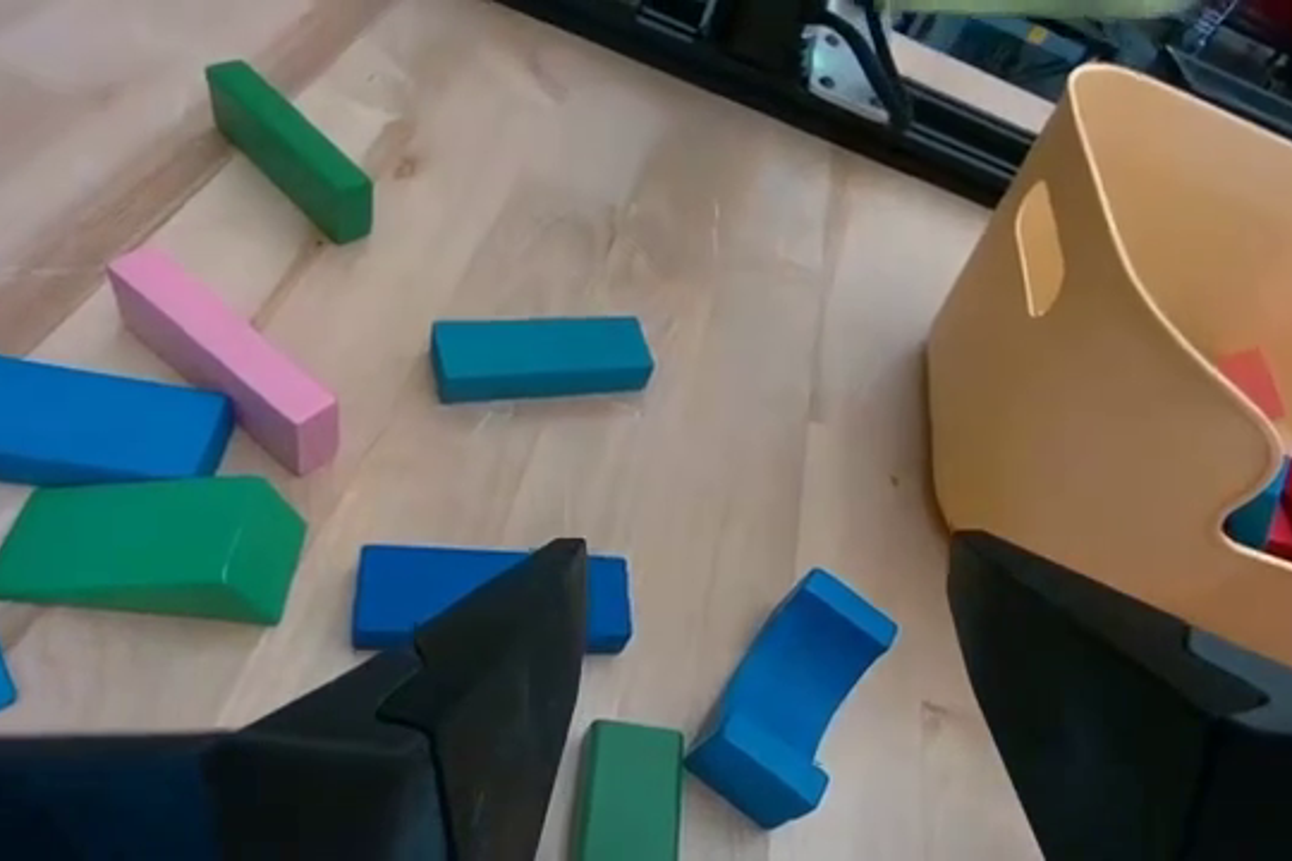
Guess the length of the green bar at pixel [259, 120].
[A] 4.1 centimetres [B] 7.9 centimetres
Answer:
[B]
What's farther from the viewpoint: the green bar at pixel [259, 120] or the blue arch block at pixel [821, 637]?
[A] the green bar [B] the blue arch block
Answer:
[A]
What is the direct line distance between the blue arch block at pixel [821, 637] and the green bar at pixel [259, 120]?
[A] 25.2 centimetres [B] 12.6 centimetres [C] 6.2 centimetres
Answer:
[A]
